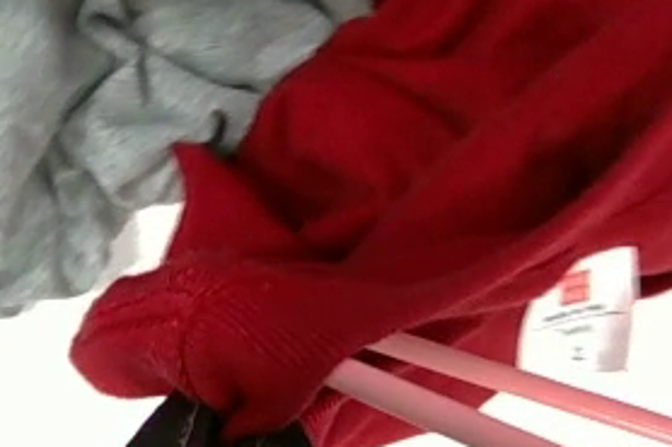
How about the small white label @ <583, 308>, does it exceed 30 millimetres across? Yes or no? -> No
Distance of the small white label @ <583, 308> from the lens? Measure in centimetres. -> Approximately 18.4 centimetres
